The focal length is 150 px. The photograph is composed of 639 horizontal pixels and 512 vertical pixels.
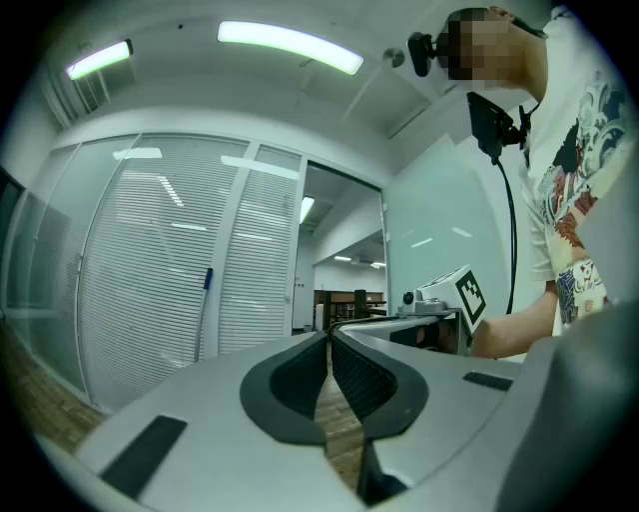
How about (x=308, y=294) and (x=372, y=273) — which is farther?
(x=372, y=273)

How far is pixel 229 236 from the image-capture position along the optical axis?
2.999 ft

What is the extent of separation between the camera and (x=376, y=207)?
2.393 meters

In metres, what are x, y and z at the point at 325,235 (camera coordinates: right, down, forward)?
(0.045, -0.588, 4.078)

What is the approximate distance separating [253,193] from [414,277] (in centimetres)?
149.5

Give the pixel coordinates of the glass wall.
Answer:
(161, 290)

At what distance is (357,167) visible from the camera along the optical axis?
5.033ft

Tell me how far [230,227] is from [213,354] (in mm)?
844

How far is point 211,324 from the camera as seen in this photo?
2.518ft

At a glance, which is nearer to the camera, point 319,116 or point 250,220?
point 250,220

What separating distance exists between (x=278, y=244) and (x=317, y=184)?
2648mm

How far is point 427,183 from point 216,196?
1.730 meters

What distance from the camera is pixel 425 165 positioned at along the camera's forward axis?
1119 millimetres

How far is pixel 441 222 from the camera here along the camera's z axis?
1.006 metres

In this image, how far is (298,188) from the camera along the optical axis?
47.03 inches

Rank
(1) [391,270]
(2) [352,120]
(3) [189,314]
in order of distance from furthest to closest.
1. (2) [352,120]
2. (1) [391,270]
3. (3) [189,314]

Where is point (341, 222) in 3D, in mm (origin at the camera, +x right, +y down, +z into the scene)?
(409, -803, 3439)

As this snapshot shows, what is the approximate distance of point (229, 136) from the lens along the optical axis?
100.7 centimetres
